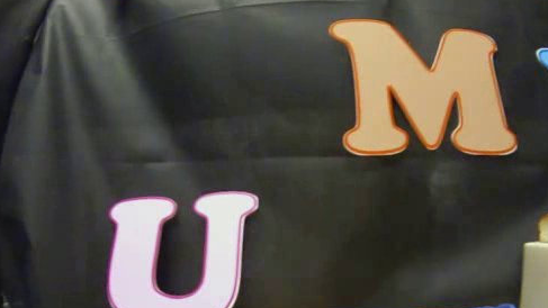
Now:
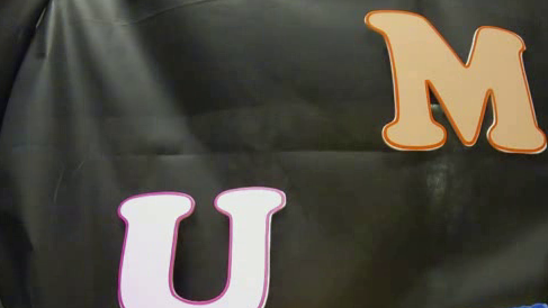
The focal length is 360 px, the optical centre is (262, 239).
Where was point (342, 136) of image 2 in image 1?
[310, 143]
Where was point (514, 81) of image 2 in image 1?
[483, 83]
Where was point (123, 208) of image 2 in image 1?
[113, 211]
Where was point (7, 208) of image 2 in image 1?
[10, 212]
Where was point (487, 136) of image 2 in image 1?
[452, 139]
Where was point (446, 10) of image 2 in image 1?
[416, 15]
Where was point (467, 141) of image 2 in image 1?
[430, 144]
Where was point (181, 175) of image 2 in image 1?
[165, 181]
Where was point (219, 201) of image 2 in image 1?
[198, 205]
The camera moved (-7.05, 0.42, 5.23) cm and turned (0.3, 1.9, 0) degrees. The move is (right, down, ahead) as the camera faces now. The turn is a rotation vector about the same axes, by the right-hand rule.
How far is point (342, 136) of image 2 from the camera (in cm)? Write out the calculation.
Same point in image 1: (310, 143)
Lens distortion: too large to triangulate
Depth ~ 57.6 cm
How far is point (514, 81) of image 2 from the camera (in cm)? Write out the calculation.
Same point in image 1: (483, 83)
Lens distortion: too large to triangulate
Depth ~ 49.6 cm
